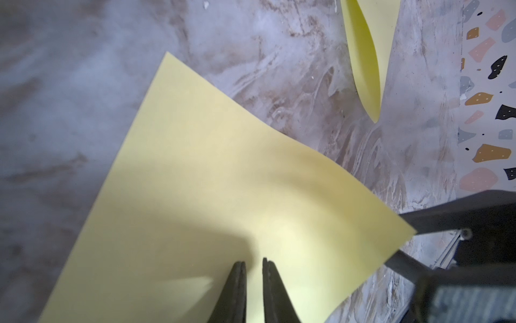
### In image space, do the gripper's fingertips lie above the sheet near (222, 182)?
no

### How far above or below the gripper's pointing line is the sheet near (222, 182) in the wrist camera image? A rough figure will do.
2 in up

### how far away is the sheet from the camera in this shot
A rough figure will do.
3 in

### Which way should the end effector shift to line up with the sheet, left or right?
left

